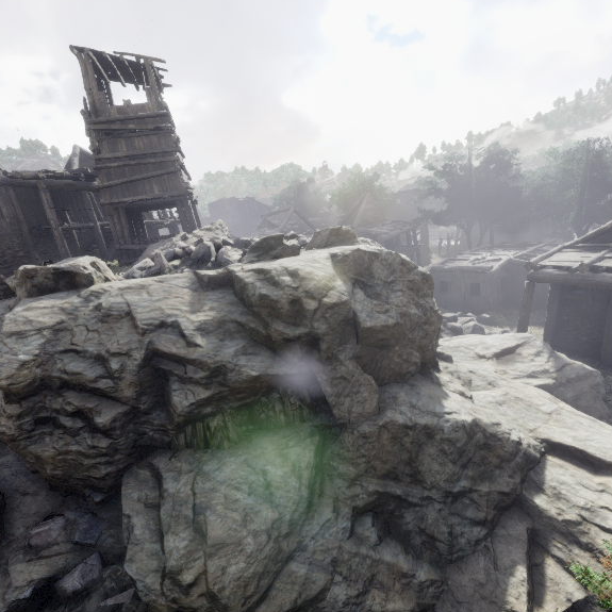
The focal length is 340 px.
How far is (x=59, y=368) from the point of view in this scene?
7143 millimetres

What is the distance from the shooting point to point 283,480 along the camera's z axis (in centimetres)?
629

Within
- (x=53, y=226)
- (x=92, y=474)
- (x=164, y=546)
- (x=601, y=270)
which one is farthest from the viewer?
(x=53, y=226)

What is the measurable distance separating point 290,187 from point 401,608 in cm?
7460

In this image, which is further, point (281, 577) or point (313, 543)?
point (313, 543)

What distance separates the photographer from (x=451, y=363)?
1239 centimetres

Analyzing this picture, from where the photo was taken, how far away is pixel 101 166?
15402mm

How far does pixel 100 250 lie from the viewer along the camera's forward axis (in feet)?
67.7

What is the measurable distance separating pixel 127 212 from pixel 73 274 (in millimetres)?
10806

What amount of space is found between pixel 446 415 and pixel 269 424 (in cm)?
387

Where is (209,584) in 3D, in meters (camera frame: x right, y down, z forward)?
(-1.47, 4.25, 5.08)

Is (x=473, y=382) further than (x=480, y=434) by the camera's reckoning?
Yes

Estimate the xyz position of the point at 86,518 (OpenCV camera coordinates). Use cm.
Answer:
(-460, 449, 715)

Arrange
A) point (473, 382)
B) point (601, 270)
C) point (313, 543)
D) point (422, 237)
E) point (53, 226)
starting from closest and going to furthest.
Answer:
point (313, 543)
point (473, 382)
point (601, 270)
point (53, 226)
point (422, 237)

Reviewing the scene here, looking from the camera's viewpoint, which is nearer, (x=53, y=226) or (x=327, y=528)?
(x=327, y=528)

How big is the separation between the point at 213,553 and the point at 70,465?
373 cm

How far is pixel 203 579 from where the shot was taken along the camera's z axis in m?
5.13

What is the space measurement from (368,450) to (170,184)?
14.8 m

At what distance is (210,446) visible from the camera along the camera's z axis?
6993 millimetres

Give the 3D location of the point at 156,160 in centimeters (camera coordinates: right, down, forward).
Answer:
(-670, -655, 1579)

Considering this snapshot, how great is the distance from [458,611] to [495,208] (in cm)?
3948

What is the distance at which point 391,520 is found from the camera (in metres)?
6.84

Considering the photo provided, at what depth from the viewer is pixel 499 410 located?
9.59 m
